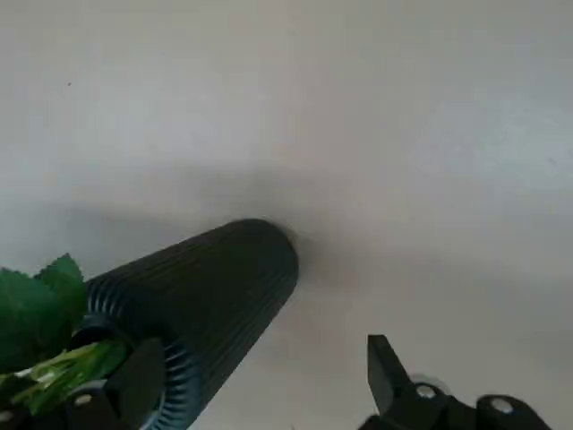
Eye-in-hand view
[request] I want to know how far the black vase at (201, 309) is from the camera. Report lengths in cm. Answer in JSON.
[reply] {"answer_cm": 19.0}
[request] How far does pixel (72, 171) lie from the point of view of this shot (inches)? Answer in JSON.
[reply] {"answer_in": 15.5}
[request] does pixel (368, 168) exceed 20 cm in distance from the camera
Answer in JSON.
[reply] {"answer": true}
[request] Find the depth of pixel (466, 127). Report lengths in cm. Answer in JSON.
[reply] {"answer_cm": 29.0}
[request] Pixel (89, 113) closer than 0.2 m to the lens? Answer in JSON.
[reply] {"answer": false}
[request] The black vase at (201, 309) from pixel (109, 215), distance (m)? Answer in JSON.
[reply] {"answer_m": 0.258}
